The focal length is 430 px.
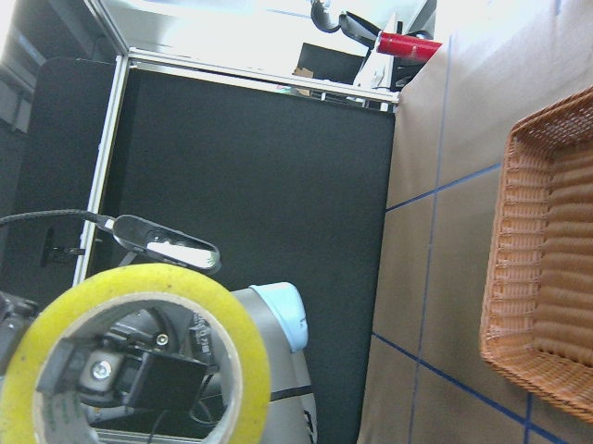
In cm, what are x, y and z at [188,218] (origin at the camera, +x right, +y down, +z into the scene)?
(-34.6, -0.6, 135.9)

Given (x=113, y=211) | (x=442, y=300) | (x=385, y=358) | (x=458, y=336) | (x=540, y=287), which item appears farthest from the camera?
(x=113, y=211)

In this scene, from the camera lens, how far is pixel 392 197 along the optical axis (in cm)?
136.6

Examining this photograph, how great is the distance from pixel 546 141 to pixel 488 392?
403 mm

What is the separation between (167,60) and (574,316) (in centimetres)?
129.9

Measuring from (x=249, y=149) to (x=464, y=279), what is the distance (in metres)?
0.823

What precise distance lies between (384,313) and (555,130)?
2.697ft

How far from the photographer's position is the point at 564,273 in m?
0.547

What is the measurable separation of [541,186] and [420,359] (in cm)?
52.1

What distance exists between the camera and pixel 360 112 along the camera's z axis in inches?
56.78

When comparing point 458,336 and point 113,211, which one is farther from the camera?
point 113,211

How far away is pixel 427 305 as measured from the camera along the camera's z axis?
97.7 centimetres

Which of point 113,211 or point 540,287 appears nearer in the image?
point 540,287

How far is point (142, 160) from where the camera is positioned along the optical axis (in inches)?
53.65

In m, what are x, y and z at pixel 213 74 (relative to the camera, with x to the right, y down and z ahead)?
(-0.277, -0.483, 1.413)

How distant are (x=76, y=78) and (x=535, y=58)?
1.280 meters

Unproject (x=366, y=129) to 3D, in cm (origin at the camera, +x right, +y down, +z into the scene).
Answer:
(23.1, -30.8, 143.8)

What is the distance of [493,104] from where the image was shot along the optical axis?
811 millimetres

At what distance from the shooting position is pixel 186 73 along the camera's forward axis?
1.406m

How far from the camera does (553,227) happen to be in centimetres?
58.1

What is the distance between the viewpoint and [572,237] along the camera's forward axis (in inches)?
21.38

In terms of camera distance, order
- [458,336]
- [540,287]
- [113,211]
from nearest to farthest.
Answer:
[540,287], [458,336], [113,211]
